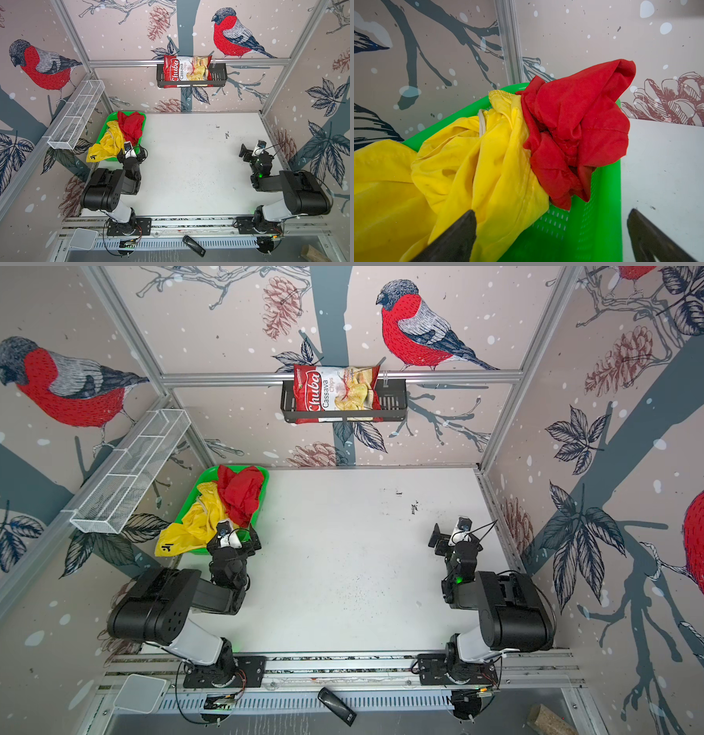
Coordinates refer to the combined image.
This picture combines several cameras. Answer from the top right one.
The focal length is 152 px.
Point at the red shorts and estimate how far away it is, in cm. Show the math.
Pixel: (576, 128)
Edge pixels: (525, 148), (629, 127)
Size in pixels = √((629 − 525)² + (148 − 127)²) = 106 px
True size ≈ 11.3 cm
Depth = focal length × true size / size in pixels = 152 × 11.3 / 106 = 16.2 cm
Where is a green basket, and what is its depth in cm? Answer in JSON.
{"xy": [609, 208], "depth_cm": 11.9}
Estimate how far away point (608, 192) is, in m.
0.131
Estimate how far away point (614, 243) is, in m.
0.101
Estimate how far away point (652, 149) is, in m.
0.318
